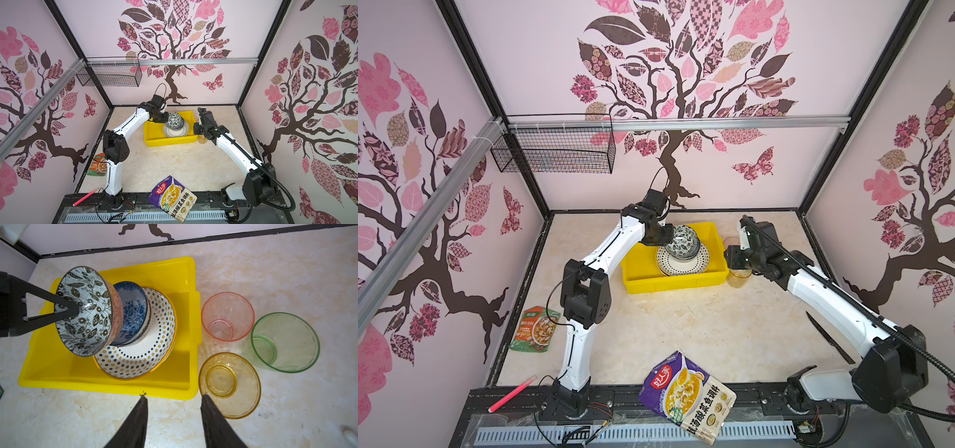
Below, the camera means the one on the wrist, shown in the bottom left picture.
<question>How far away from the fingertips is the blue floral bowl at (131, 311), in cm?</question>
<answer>about 22.7 cm</answer>
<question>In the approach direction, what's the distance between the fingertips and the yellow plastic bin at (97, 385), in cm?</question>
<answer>about 9.3 cm</answer>
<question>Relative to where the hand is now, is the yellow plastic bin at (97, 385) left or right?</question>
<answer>left</answer>
